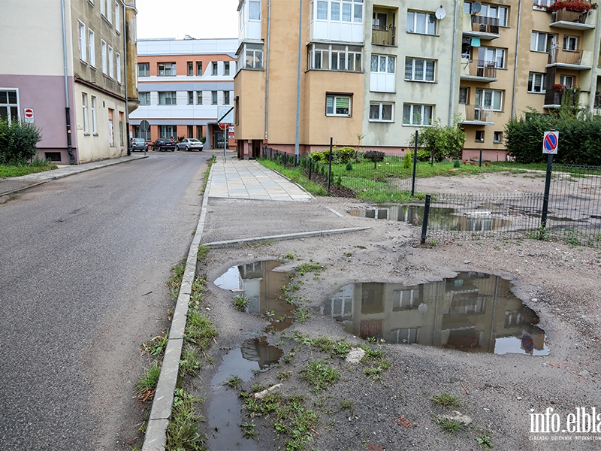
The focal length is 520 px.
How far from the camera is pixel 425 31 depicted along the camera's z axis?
34.5 meters

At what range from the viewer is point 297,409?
3605 mm

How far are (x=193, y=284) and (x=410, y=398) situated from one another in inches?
128

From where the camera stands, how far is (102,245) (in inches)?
329

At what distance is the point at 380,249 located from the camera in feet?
27.8

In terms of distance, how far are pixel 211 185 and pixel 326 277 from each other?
1156 centimetres

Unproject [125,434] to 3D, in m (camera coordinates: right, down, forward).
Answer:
(-1.11, 1.33, 3.32)

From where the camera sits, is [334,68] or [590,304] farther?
[334,68]

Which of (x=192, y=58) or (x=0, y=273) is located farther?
(x=192, y=58)

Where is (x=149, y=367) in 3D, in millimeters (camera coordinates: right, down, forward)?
(-1202, 1137, 4176)

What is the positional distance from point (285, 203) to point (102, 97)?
75.4ft

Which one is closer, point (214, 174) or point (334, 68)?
point (214, 174)

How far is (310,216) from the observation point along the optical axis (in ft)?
37.5

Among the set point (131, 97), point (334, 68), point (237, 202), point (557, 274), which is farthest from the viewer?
point (131, 97)

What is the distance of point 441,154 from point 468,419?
26692 mm

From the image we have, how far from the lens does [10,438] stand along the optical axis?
3.26m

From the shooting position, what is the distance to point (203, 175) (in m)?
22.8

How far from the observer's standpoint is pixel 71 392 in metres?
3.82

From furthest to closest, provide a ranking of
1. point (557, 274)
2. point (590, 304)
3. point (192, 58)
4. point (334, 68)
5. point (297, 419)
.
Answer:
point (192, 58) > point (334, 68) > point (557, 274) > point (590, 304) > point (297, 419)

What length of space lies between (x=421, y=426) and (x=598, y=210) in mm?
13163

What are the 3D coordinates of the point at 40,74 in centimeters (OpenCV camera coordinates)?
(-1248, -723, 2518)

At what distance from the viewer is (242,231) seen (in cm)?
962

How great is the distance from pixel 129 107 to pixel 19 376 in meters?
40.7
